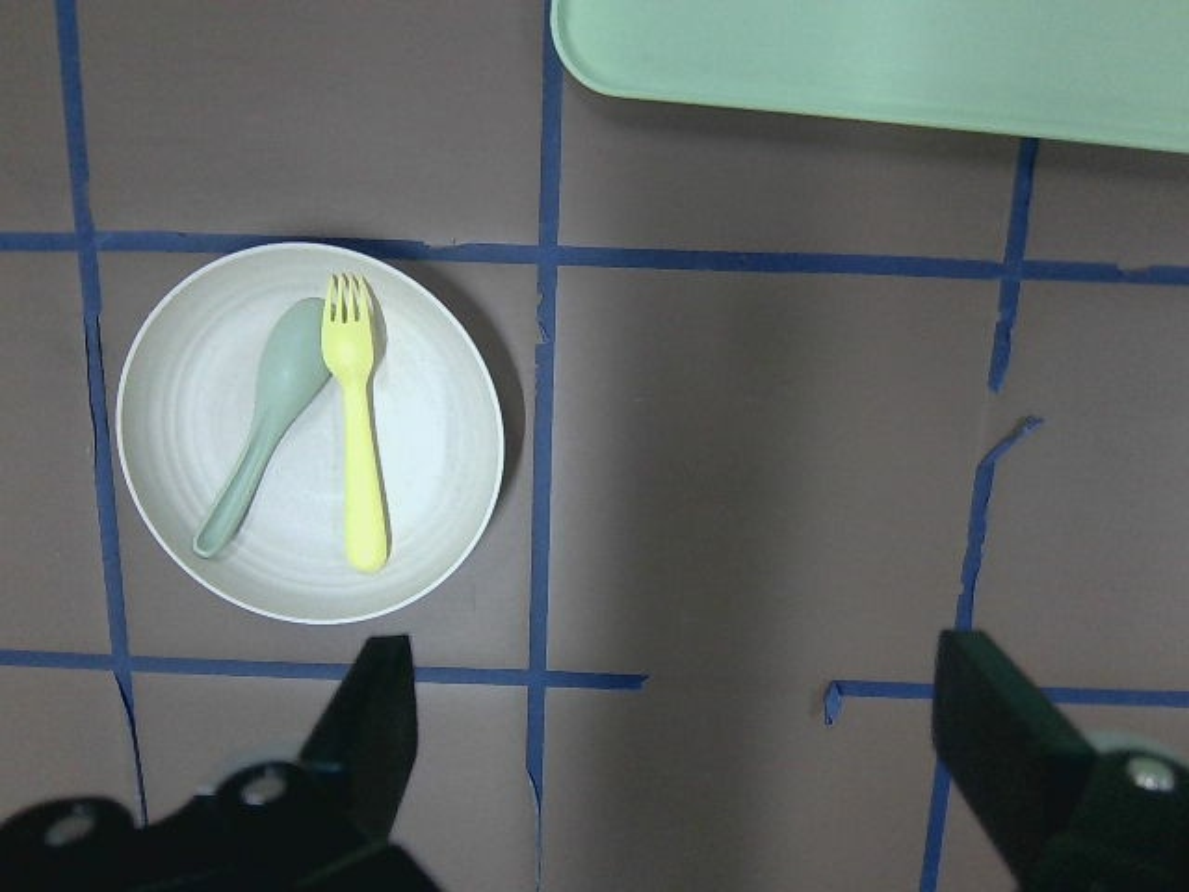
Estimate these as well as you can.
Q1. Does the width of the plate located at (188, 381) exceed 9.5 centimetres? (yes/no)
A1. yes

